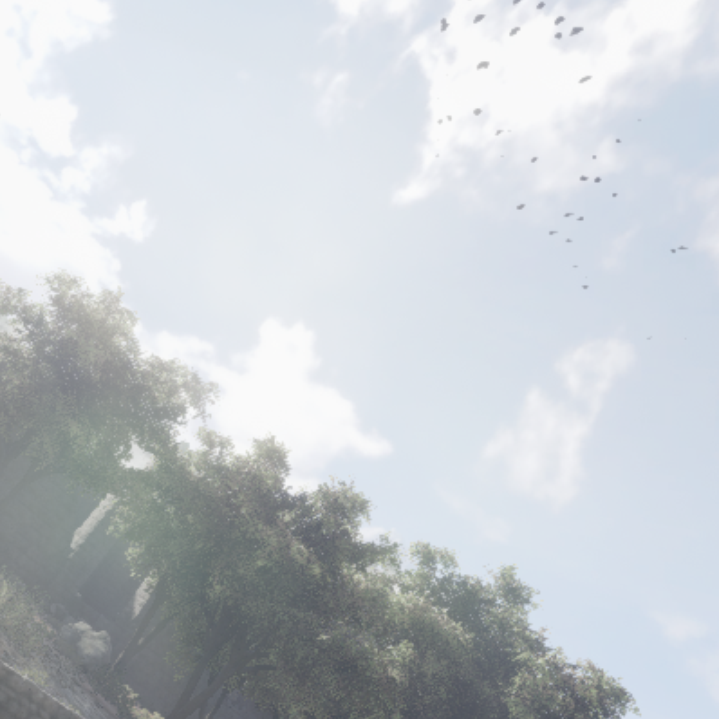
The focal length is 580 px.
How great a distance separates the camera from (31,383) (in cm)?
1645

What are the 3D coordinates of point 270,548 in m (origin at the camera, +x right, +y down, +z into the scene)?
(-2.29, 4.47, 14.10)

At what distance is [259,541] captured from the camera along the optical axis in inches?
586

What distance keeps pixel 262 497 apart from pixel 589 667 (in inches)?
596

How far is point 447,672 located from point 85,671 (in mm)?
12213

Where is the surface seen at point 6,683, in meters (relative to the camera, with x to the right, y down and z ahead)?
(-5.38, 4.87, 8.43)

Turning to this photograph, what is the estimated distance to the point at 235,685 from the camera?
2287 centimetres

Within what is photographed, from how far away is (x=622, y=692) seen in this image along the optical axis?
23.5 metres

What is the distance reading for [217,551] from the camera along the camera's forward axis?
16.3 metres

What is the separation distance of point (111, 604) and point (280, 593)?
21068mm

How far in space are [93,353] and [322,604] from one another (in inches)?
358

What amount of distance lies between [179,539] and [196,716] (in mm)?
18553

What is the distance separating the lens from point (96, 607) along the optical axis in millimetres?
30899

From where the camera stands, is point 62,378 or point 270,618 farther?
point 62,378

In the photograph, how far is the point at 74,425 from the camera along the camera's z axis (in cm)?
1564

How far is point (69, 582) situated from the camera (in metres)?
25.1

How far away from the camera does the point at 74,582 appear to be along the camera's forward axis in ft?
83.1

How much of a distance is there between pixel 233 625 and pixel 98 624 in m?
14.1

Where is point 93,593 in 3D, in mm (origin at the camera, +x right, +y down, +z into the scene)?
(-14719, 12650, 30742)

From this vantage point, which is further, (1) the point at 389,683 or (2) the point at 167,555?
(2) the point at 167,555
